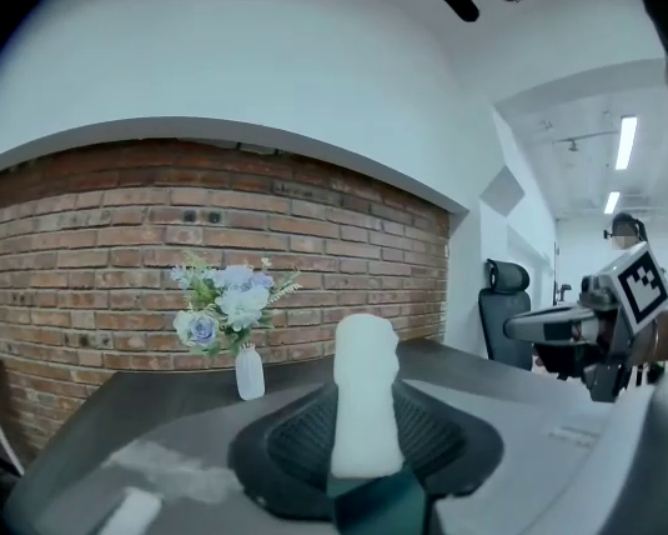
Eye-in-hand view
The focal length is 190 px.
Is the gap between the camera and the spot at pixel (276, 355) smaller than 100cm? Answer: Yes.
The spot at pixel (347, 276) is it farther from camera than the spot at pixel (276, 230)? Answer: Yes.
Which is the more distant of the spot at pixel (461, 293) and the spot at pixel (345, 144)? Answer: spot at pixel (461, 293)
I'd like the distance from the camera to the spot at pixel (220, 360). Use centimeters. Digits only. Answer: 47.6
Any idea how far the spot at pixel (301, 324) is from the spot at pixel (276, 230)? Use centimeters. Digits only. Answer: 30.1
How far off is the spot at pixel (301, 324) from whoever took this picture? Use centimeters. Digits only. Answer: 58.6
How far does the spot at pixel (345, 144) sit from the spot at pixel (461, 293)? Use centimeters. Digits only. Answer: 84.5
